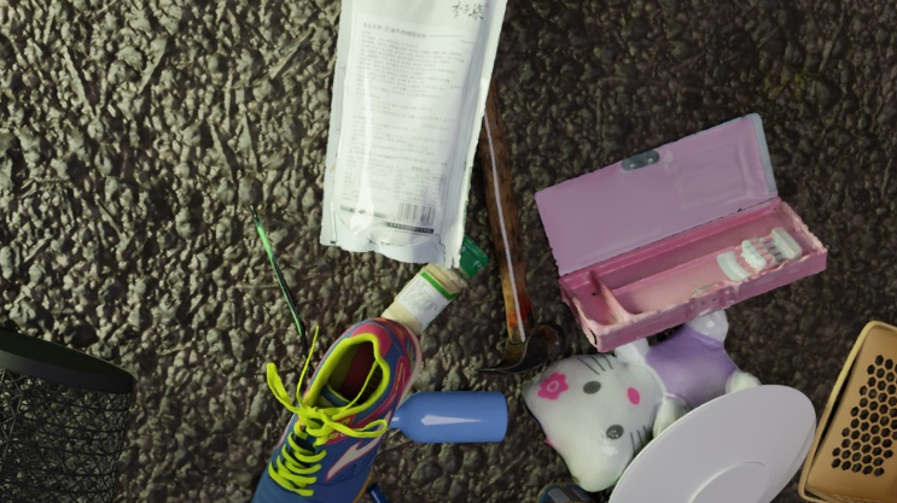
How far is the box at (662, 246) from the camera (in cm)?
102.8
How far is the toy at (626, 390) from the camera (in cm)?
103.8
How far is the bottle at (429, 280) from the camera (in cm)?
99.7
